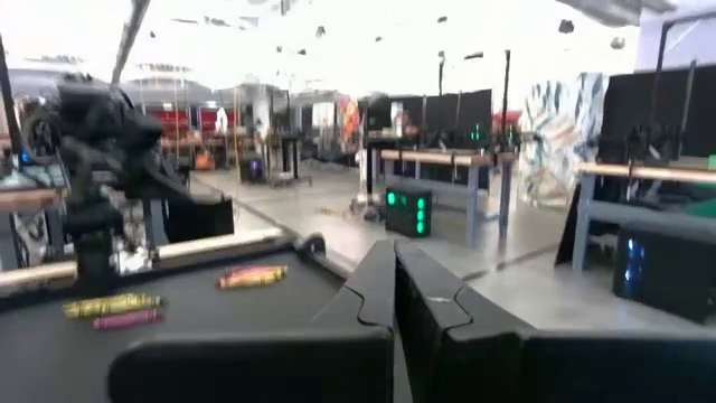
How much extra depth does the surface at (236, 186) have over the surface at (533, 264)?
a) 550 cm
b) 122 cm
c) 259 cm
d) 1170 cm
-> c
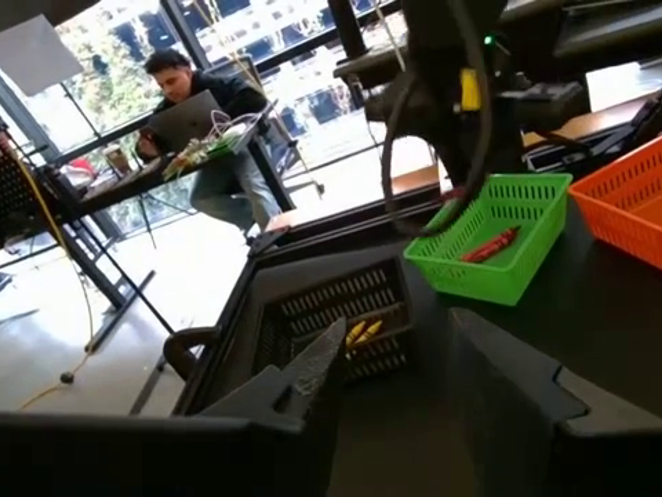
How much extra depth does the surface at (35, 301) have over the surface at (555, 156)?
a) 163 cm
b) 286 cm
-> b
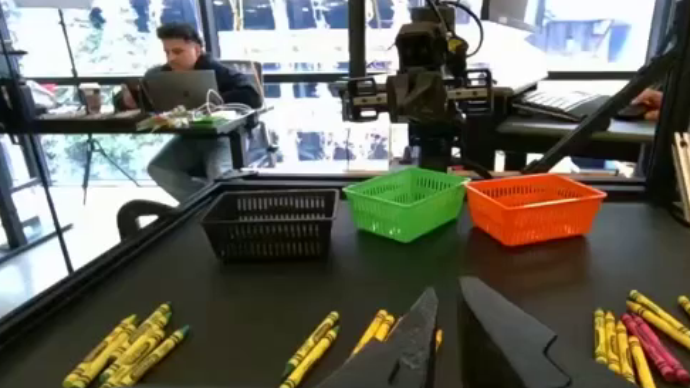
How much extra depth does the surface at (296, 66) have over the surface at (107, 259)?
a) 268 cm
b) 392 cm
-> a
